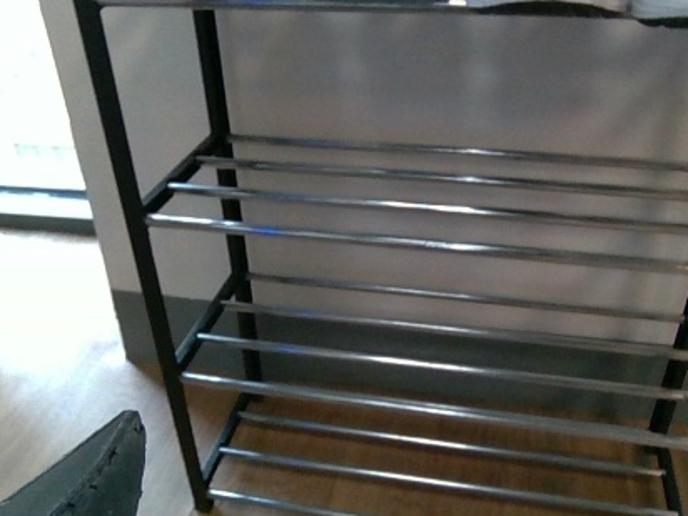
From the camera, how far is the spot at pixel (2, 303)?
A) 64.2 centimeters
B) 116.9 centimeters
B
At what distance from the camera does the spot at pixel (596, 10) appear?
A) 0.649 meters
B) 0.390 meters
B
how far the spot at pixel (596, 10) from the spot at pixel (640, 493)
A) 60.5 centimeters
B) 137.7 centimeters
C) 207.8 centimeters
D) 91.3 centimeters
A
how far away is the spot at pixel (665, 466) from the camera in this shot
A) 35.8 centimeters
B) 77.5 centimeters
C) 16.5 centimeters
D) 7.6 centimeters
B
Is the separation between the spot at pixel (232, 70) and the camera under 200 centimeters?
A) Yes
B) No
A
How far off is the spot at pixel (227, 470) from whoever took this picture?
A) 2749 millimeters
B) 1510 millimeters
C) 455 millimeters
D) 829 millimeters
D
